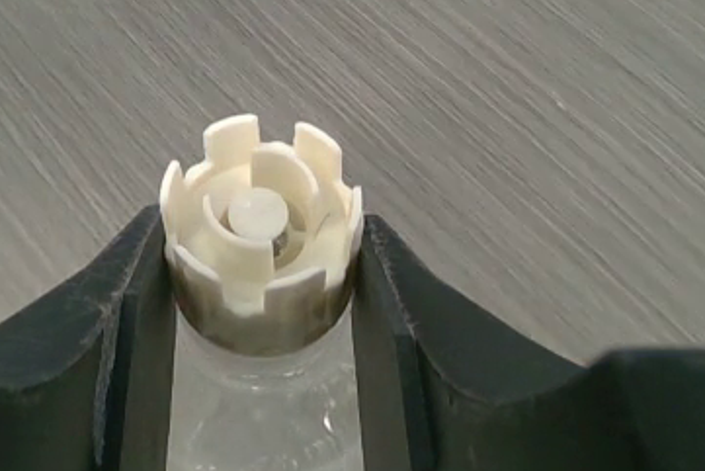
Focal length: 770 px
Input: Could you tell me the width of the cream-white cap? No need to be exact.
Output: about 3 cm
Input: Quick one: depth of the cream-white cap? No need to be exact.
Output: about 12 cm
